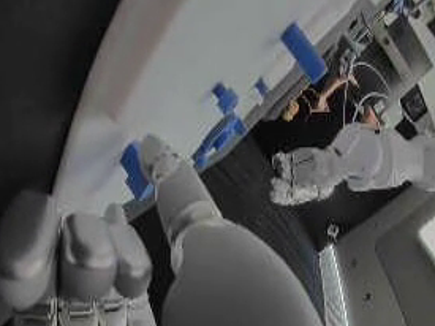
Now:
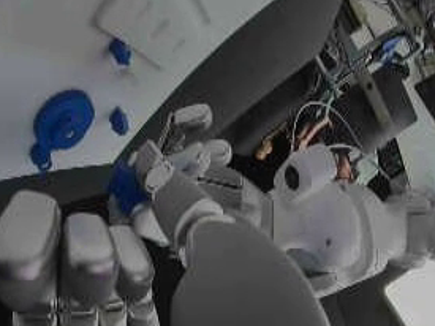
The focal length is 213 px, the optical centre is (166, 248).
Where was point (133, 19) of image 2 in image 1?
[269, 75]
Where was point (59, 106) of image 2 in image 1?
[223, 129]
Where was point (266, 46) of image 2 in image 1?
hidden
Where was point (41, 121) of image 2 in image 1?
[212, 138]
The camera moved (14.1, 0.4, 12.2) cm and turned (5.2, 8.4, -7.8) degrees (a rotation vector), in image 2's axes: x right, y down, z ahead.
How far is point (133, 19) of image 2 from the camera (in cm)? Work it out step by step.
Same point in image 1: (269, 75)
Lens distortion: too large to triangulate
Depth by eye ~ 12.6 cm
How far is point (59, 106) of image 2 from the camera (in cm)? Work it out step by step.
Same point in image 1: (223, 129)
Lens distortion: too large to triangulate
Depth by eye ~ 15.3 cm
